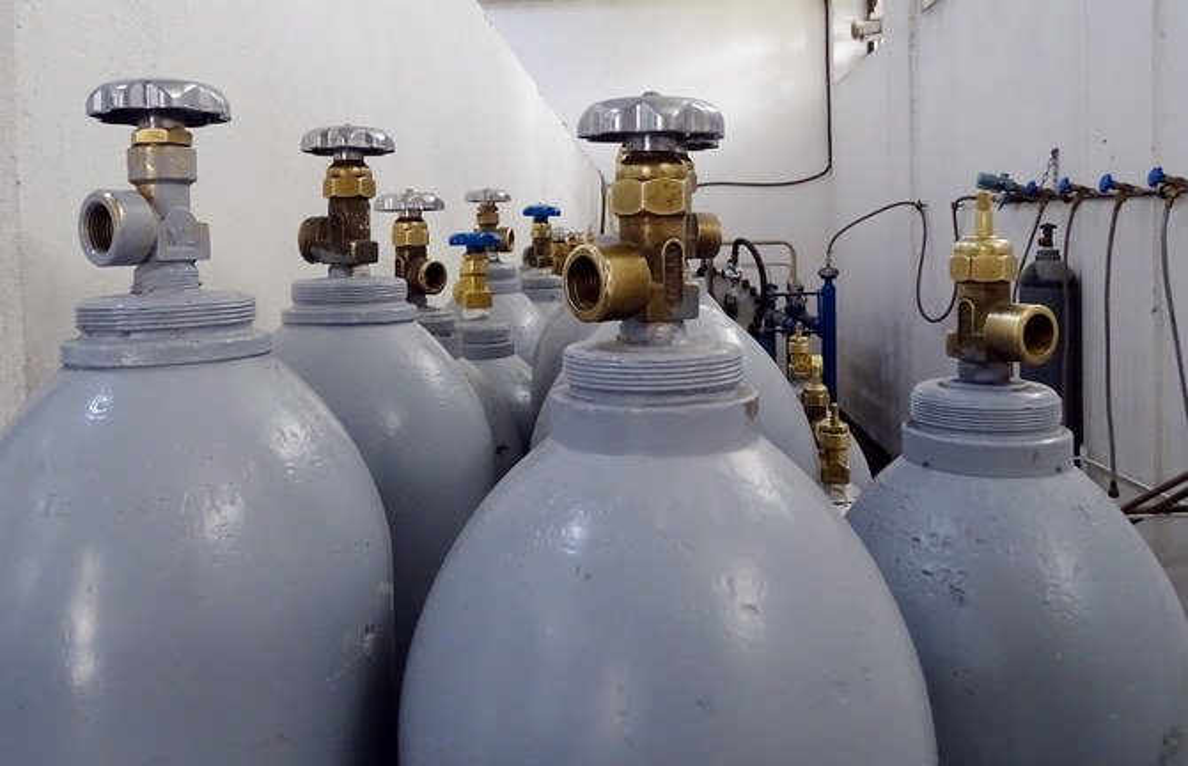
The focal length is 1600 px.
Using depth, how far is the yellow brass fitting located at 993,302 from the cylinder neck located at 653,399?
=> around 29.7 centimeters
Using depth, how far is the gray gas cylinder located at 385,382 from the brass valve located at 648,211?
=> around 22.3 centimeters
Using depth, how far is point 36,431 from point 13,50?
=> around 25.7 centimeters
Using depth, how far is point 797,534 from point 1034,330?
=> around 27.5 centimeters
Which has the larger depth value, point 36,431 or the yellow brass fitting located at 993,302?
=> the yellow brass fitting located at 993,302
